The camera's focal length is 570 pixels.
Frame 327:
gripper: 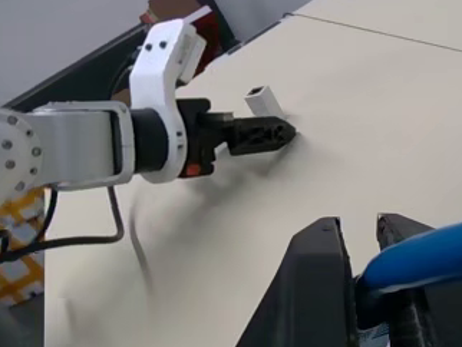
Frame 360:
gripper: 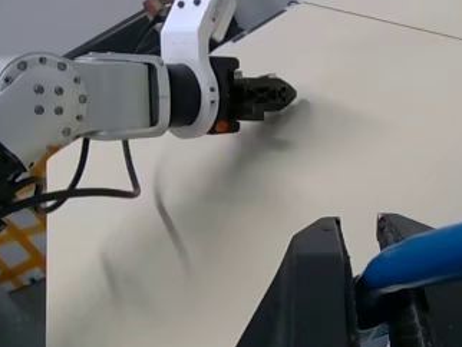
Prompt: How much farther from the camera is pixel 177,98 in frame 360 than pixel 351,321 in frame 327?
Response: 34 cm.

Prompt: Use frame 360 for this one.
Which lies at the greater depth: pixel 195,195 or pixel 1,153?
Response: Pixel 195,195.

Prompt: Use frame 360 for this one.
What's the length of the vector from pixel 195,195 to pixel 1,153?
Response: 16 cm.

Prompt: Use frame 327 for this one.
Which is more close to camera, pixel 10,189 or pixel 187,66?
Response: Pixel 10,189.

